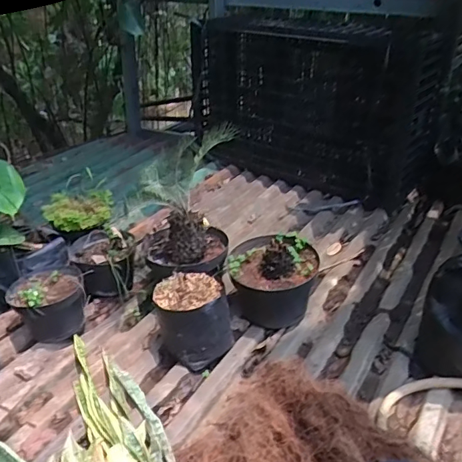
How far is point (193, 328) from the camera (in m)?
0.999
